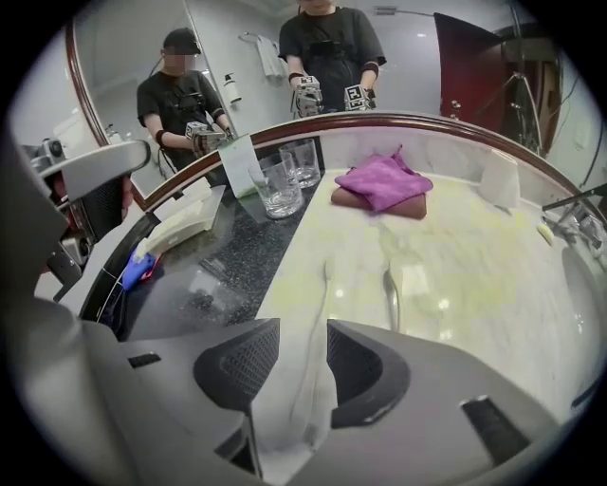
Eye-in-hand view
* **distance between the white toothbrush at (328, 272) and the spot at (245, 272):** 11.7 centimetres.
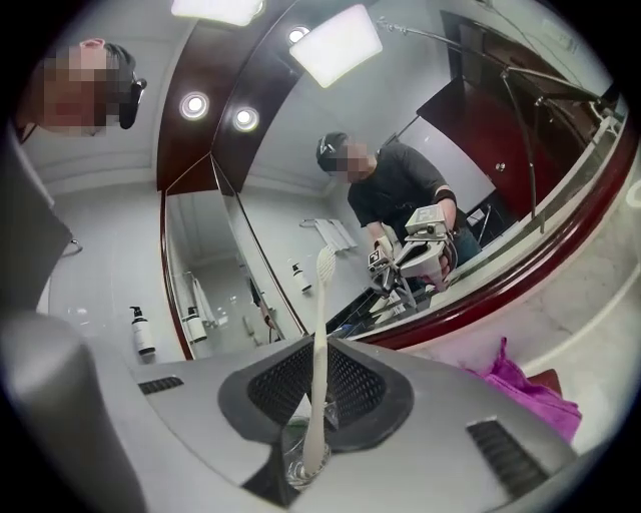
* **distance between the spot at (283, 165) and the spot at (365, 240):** 115.6 centimetres.
